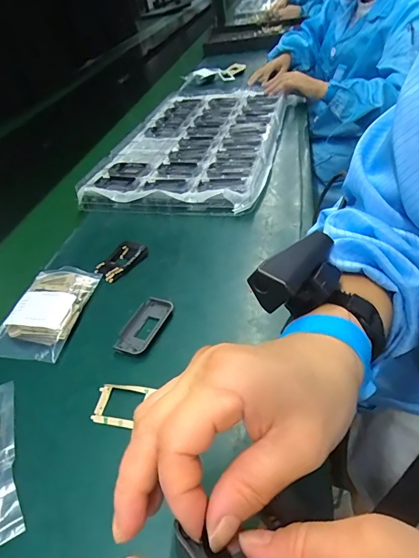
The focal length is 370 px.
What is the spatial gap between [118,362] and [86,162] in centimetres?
63.7

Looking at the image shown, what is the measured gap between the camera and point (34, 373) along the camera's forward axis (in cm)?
36.8

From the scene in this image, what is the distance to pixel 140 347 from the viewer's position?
37.5cm

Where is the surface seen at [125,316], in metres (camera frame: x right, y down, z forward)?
(-0.094, 0.043, 0.412)

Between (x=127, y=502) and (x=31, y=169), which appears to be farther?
(x=31, y=169)

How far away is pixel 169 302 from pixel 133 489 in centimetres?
25.2

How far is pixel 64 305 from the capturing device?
41.4 centimetres

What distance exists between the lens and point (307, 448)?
168 mm

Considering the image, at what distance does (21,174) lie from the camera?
110.5 centimetres

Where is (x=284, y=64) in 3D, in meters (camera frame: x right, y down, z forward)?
(0.211, -0.605, 1.032)

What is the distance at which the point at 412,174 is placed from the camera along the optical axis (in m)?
0.262

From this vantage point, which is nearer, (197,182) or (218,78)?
(197,182)

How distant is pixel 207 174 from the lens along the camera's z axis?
1.983 ft

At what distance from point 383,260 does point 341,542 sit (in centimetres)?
18.3

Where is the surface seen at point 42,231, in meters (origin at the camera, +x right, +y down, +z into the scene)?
(-0.281, -0.079, 0.615)

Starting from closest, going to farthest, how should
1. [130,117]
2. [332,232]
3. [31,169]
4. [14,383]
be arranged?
[332,232] → [14,383] → [130,117] → [31,169]

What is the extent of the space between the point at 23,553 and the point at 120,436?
96 mm

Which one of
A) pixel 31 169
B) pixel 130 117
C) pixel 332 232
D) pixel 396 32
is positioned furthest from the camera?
pixel 31 169

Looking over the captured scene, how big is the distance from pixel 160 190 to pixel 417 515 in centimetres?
49.6

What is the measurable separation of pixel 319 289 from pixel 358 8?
1070 mm

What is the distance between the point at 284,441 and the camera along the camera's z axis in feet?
0.550

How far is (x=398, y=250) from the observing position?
26.6cm
